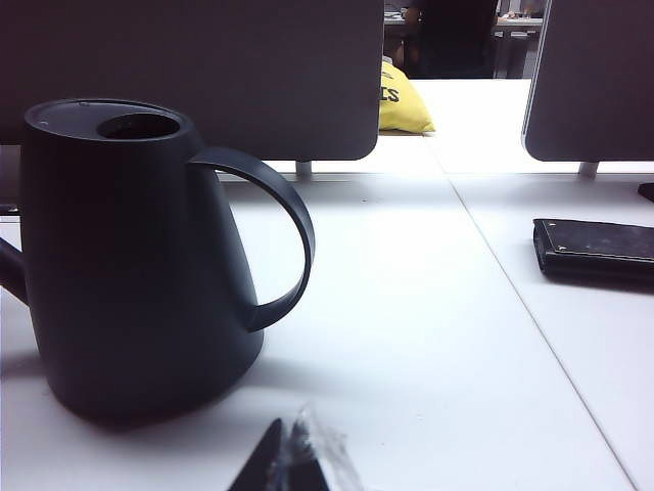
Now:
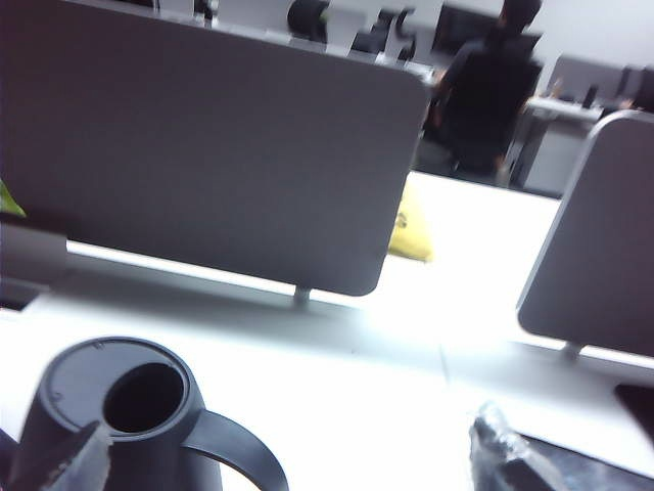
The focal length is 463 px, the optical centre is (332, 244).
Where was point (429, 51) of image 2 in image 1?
out of view
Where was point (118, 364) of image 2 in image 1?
[107, 113]
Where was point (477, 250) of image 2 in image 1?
[475, 121]
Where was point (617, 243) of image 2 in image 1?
[613, 32]
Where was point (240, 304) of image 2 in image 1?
[242, 184]
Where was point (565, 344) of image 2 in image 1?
[580, 165]
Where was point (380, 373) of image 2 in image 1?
[395, 210]
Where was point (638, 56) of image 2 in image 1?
out of view
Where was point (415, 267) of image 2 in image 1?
[414, 140]
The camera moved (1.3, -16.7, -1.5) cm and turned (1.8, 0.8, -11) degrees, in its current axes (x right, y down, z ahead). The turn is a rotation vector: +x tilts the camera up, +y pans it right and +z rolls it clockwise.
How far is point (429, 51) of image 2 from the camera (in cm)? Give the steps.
In image 1: out of view, so can't triangulate
Estimated depth: about 362.6 cm
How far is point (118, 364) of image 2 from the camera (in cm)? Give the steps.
In image 1: (107, 113)
Lens distortion: small
Without the rotation = (107, 113) rotated by (-1.8, -0.8, 11) degrees = (129, 87)
Shift in y = 87 - 364 = -277 px
Pixels from centre = 87 - 244 = -157 px
Depth = (focal length * move down - pixels from centre * move ahead) / shift = (463 * (-16.7) - (-157) * (-1.5)) / (-277) = (-7732.1 - 235.5) / (-277) = -7967.6 / (-277) = 28.8 cm
